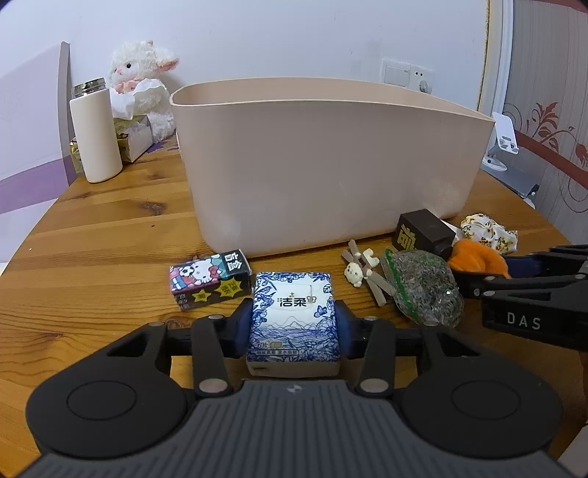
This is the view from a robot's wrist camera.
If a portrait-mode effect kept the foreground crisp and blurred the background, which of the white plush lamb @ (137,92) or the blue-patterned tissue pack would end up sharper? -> the blue-patterned tissue pack
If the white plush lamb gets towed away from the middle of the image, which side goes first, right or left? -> left
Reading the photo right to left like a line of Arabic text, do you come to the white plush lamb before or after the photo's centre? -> after
